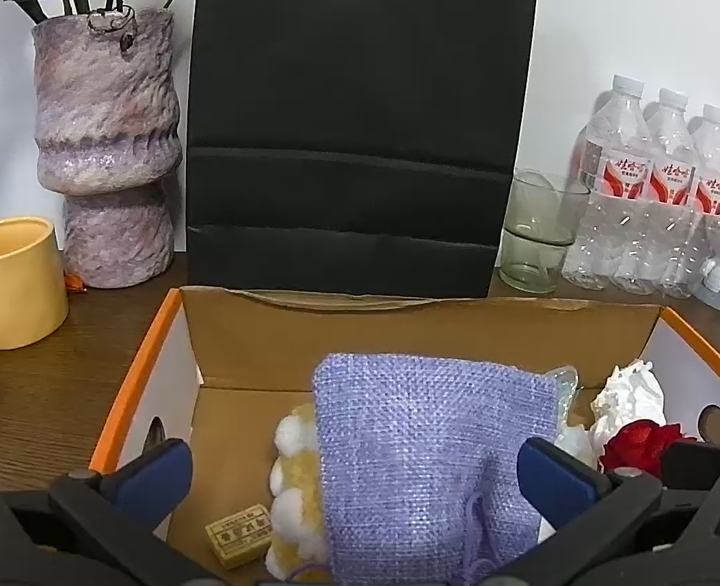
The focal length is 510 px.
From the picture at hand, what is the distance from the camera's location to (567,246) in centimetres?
47.7

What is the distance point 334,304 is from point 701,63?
1.663ft

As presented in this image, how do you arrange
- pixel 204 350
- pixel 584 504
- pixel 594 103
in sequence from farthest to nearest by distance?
pixel 594 103 > pixel 204 350 > pixel 584 504

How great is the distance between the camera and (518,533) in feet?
0.544

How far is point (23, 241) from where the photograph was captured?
365 millimetres

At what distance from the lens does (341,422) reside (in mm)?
165

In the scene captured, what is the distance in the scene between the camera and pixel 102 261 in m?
0.408

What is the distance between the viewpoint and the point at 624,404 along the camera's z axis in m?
0.282

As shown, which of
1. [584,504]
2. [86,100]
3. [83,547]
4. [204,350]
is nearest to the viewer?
[83,547]

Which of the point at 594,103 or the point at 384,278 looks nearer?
the point at 384,278

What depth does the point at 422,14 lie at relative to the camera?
0.334 meters

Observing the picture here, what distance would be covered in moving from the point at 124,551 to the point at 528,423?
0.151m

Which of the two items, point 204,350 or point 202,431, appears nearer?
point 202,431

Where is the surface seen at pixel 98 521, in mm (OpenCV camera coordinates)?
(-44, 38, 71)

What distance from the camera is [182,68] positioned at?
42.3cm

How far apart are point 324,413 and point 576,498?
3.60 inches

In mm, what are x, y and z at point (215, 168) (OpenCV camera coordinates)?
(-110, -96, 374)

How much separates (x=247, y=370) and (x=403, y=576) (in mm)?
193

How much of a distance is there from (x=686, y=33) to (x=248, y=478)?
596mm

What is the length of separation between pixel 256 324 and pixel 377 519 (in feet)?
0.555

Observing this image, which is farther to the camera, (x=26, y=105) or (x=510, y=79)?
(x=26, y=105)

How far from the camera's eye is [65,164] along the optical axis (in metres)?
0.352

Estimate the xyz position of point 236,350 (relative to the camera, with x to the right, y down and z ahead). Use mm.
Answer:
(-75, 35, 303)
